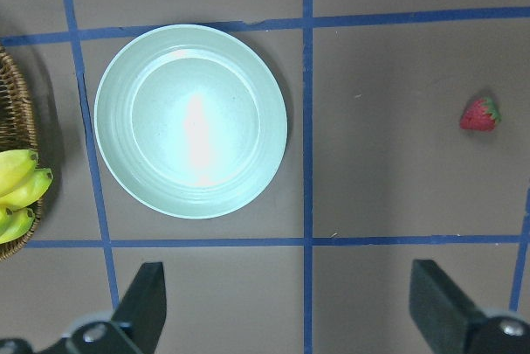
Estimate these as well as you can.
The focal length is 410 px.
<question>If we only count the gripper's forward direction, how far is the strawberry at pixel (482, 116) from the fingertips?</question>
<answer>25.0 centimetres forward.</answer>
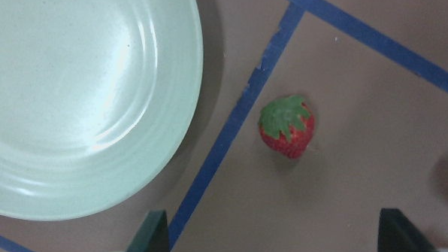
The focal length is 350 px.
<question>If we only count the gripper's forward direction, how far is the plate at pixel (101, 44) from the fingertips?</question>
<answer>5.8 centimetres forward.</answer>
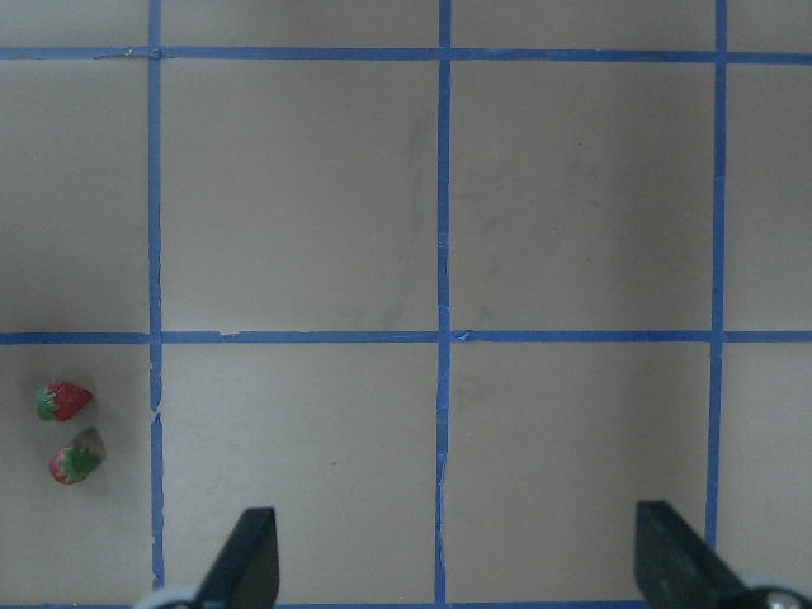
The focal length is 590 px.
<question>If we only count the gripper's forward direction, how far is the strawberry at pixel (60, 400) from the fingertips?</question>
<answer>30.6 centimetres forward.</answer>
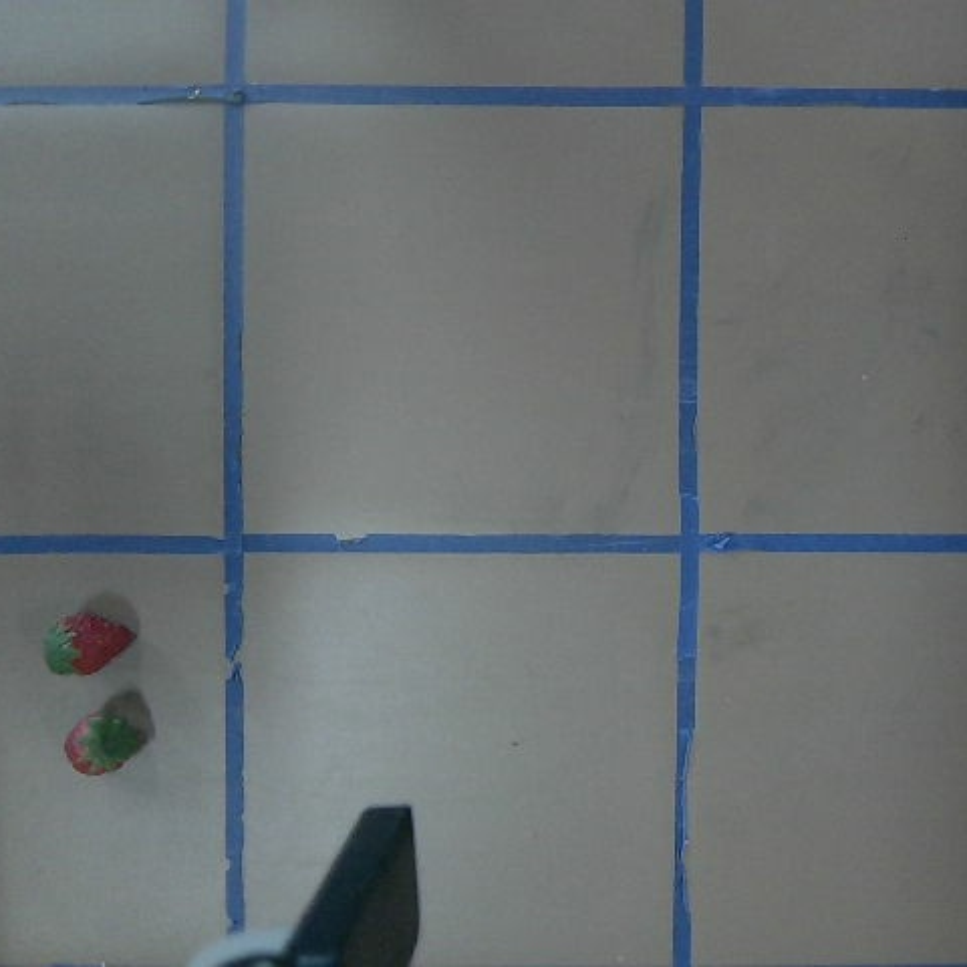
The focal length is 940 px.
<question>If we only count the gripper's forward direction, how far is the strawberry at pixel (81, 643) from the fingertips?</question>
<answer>30.7 centimetres forward.</answer>
